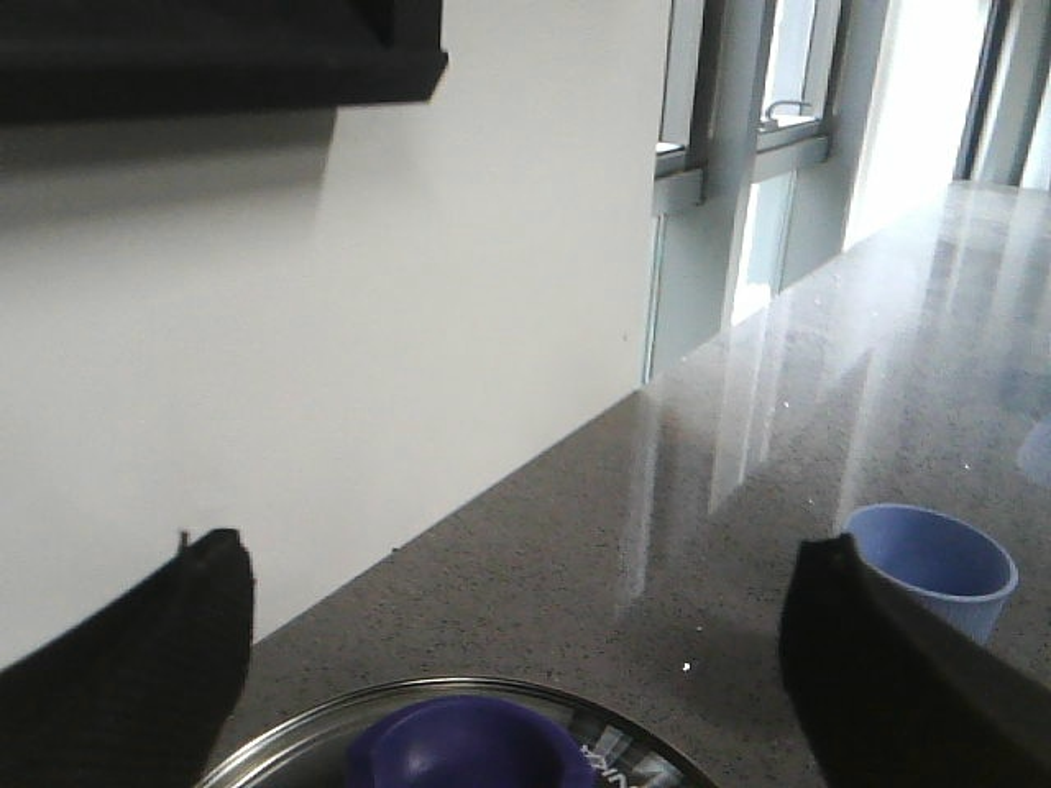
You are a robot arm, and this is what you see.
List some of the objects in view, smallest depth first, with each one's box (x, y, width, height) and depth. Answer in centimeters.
blue cup: [345, 696, 249, 92], 18.7 cm
metal pan: [197, 678, 517, 110], 24.4 cm
blue cup: [844, 504, 174, 140], 43.9 cm

